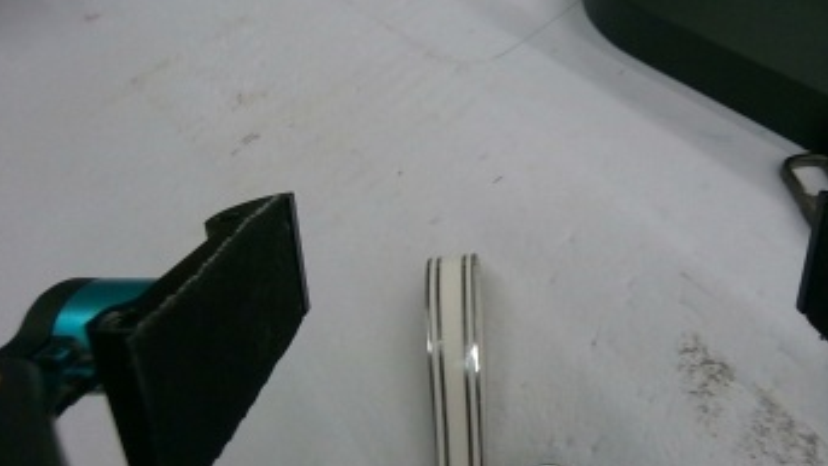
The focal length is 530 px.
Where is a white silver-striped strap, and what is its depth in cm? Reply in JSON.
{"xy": [455, 303], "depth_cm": 17.5}
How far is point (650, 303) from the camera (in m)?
0.188
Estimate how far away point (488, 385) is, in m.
0.176
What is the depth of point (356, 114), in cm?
25.8
